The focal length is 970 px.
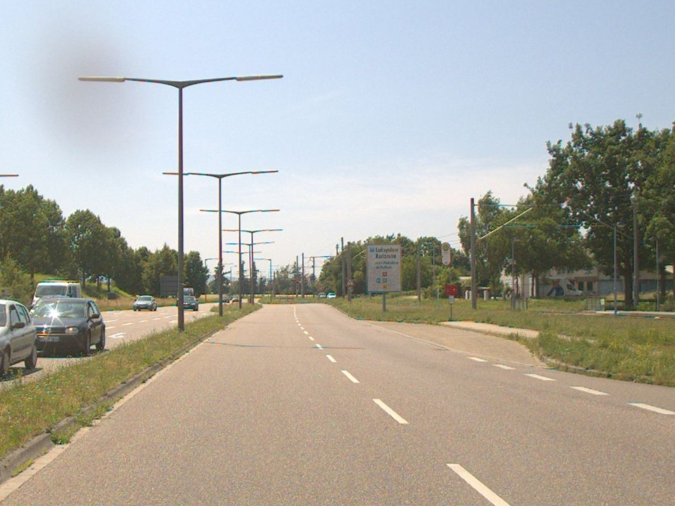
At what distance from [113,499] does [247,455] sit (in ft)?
7.71

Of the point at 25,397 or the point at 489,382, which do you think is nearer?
the point at 25,397

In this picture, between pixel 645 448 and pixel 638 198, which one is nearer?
pixel 645 448

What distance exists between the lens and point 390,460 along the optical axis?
9408 mm

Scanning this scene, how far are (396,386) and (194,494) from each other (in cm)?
997

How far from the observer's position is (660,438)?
1117 cm

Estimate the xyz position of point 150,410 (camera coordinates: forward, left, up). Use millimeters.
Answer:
(13040, 2550, -2044)

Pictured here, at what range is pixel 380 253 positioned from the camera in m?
67.8

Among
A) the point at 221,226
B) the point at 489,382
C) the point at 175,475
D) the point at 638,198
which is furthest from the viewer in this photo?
the point at 638,198

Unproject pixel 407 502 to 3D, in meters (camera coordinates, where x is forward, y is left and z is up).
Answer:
(7.26, -0.52, -1.78)

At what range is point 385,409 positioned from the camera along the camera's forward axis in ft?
44.5

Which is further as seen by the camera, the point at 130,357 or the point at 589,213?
the point at 589,213

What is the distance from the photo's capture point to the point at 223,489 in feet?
25.2

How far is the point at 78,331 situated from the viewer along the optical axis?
2426 centimetres

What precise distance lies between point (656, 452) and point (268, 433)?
411 centimetres

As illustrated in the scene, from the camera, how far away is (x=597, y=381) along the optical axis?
63.6ft

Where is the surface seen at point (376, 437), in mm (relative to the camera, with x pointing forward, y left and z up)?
(10771, -428, -1951)

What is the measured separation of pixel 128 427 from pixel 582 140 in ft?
220

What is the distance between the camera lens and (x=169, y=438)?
34.6ft

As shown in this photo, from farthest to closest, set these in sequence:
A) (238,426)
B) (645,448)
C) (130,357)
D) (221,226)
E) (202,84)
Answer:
(221,226) → (202,84) → (130,357) → (238,426) → (645,448)

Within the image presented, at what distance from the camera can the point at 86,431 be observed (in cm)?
1093

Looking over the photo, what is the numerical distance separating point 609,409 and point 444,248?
3902 cm

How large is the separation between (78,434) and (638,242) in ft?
213
